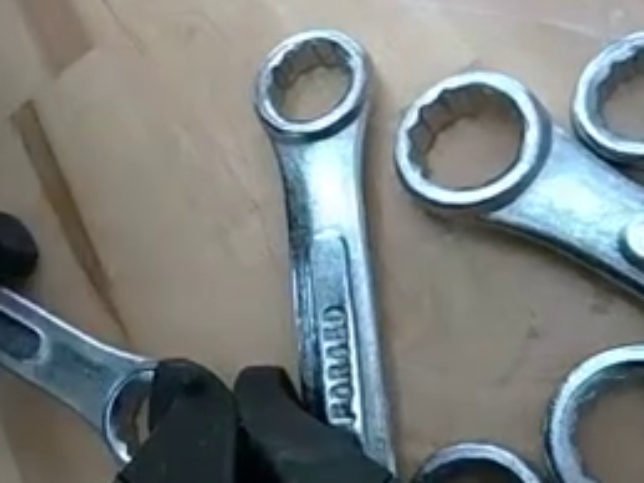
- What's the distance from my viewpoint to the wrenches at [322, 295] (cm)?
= 10.9
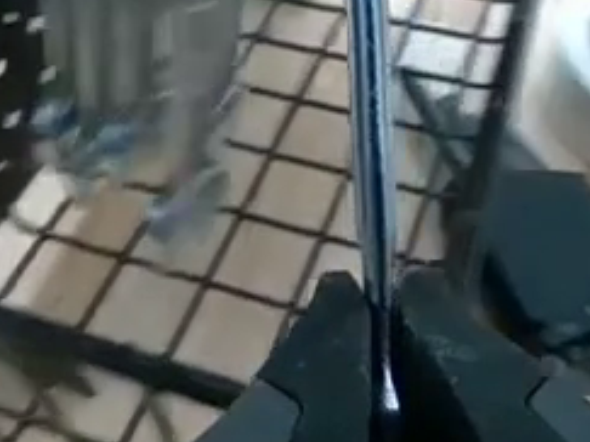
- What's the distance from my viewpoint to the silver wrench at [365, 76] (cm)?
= 9.2
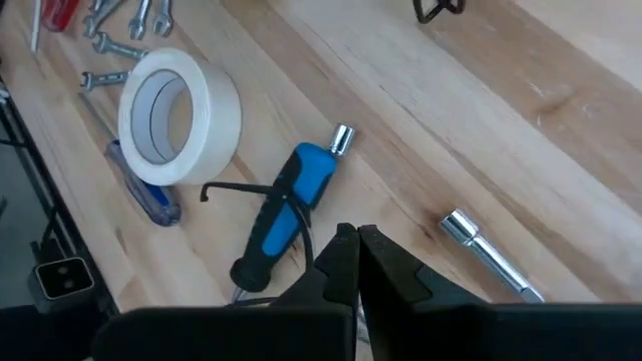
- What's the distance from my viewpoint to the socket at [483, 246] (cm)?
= 19.5
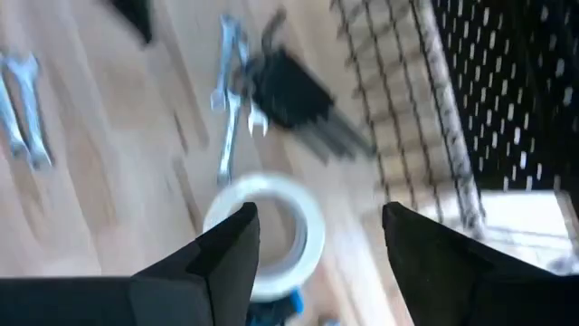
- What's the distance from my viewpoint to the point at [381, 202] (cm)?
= 34.7
